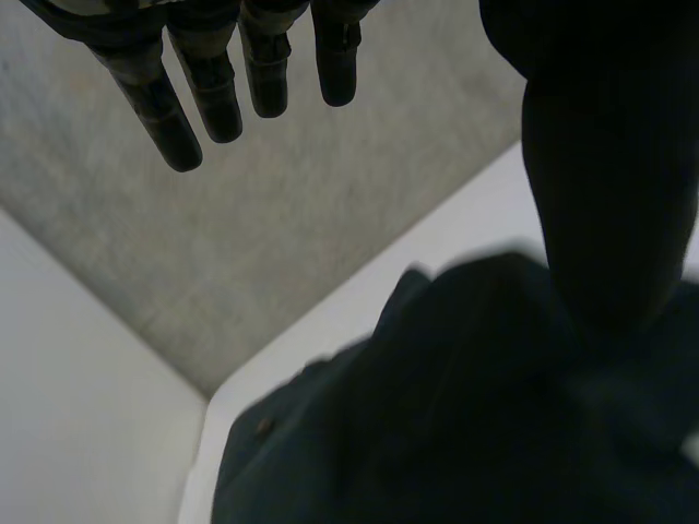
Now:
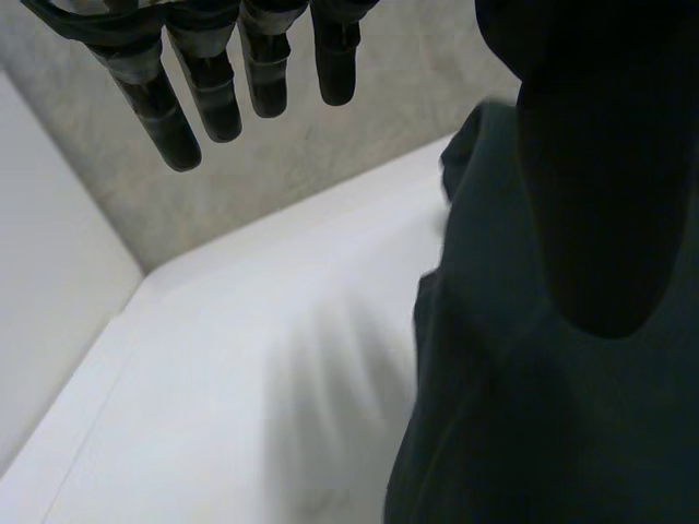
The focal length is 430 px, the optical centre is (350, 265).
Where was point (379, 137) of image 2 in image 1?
[425, 178]
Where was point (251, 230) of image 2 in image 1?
[314, 319]
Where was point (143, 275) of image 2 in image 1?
[206, 402]
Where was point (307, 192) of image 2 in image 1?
[362, 260]
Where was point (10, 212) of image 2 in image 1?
[50, 381]
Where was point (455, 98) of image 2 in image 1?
[496, 115]
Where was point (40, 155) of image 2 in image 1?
[70, 301]
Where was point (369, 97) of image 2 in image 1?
[404, 140]
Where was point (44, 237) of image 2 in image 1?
[93, 397]
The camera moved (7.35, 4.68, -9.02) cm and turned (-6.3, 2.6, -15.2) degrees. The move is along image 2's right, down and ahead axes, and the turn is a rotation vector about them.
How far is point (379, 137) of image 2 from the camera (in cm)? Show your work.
In image 1: (425, 178)
Lens distortion: small
Corrected for the turn = (425, 178) rotated by (6.3, -2.6, 15.2) degrees = (434, 150)
Shift in x = 434 - 379 = 55 px
Pixels from centre = 434 - 350 = 84 px
Depth = (focal length * move right - pixels from centre * move ahead) / shift = (430 * 7.35 - 84 * (-9.02)) / 55 = (3160.5 - (-757.68)) / 55 = 3918.18 / 55 = 71.2 cm
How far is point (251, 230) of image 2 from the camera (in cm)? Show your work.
In image 1: (314, 319)
Lens distortion: small
Corrected for the turn = (314, 319) rotated by (6.3, -2.6, 15.2) degrees = (288, 258)
Shift in x = 288 - 251 = 37 px
Pixels from centre = 288 - 350 = -62 px
Depth = (focal length * move right - pixels from centre * move ahead) / shift = (430 * 7.35 - (-62) * (-9.02)) / 37 = (3160.5 - 559.24) / 37 = 2601.26 / 37 = 70.3 cm
